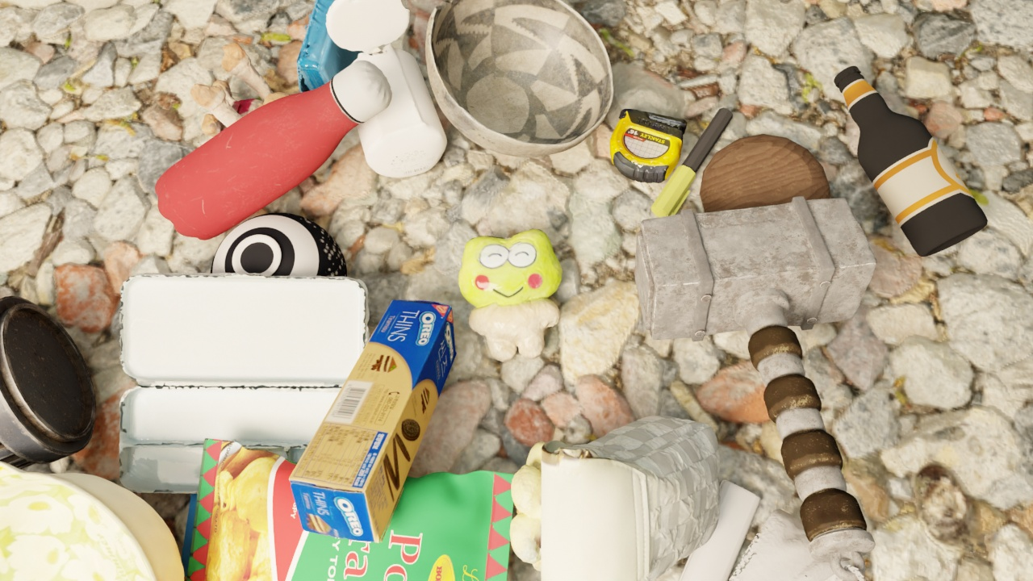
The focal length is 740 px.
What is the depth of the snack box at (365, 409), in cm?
56.5
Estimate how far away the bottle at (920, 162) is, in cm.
65.4
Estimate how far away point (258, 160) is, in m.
0.60
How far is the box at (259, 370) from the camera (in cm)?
61.7
